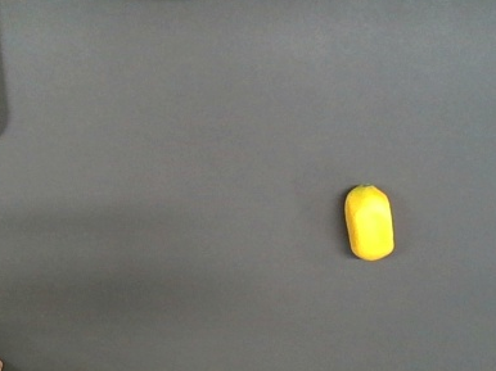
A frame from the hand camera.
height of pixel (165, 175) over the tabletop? about 0 millimetres
